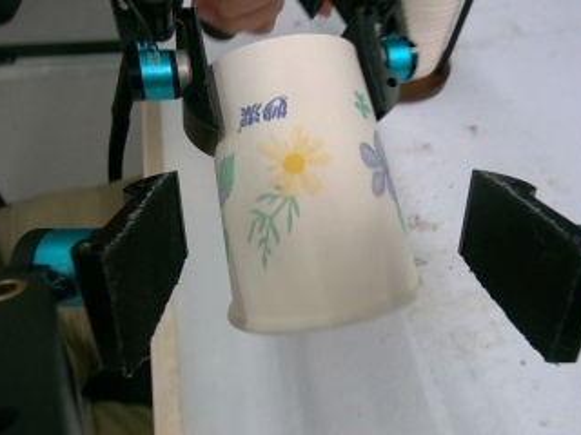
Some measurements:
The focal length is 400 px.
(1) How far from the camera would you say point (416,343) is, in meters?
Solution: 0.237 m
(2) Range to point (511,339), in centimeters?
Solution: 24.0 cm
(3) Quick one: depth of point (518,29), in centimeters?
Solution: 42.9 cm
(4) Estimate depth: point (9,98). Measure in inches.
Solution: 48.8 in
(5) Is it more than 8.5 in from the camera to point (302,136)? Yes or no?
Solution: No
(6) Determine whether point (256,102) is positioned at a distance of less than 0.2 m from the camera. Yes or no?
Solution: Yes
